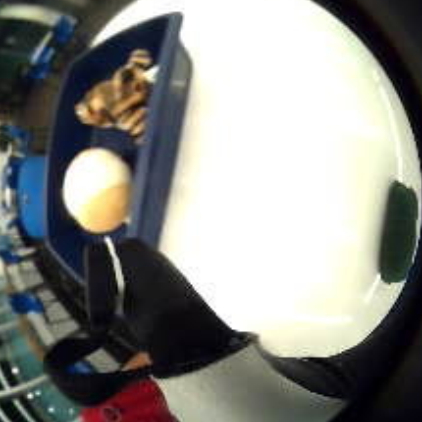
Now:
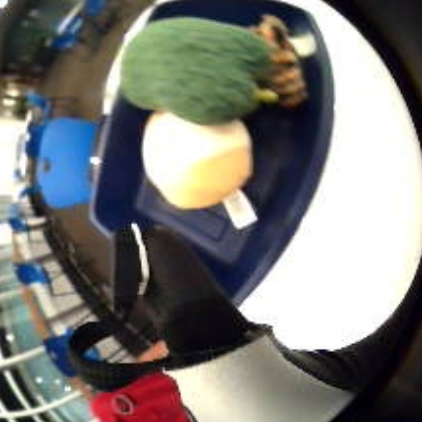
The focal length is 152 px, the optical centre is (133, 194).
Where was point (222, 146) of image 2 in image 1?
[102, 186]
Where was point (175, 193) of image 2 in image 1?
[85, 221]
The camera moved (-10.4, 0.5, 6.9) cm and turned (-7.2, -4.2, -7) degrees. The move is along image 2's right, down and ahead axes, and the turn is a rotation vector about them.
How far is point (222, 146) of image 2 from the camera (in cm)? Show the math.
In image 1: (102, 186)
Lens distortion: too large to triangulate
Estimated depth ≈ 12.2 cm
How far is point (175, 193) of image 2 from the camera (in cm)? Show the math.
In image 1: (85, 221)
Lens distortion: small
With the camera's turn undone = (85, 221) rotated by (7.2, 4.2, 7) degrees = (96, 196)
Disparity in x = 96 − 175 = -79 px
Pixels from centre = 96 − 133 = -37 px
Depth = (focal length × move right − pixels from centre × move ahead) ÷ disparity = (152 × (-10.4) − (-37) × 6.9) ÷ (-79) = (-1580.8 − (-255.3)) ÷ (-79) = -1325.5 ÷ (-79) = 16.8 cm
